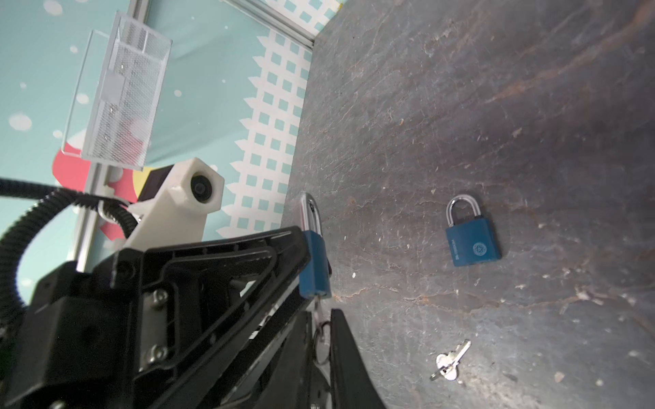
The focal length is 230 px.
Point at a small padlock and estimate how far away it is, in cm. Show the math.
Pixel: (471, 242)
Endpoints: (460, 194), (477, 262)
Size in pixels = sqrt((477 - 460)^2 + (262 - 194)^2) = 70 px
Real size: about 6.2 cm
Distance = focal length * real size / size in pixels = 230 * 6.2 / 70 = 20.4 cm
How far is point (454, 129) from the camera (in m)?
0.255
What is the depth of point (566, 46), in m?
0.185
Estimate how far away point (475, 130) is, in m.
0.236
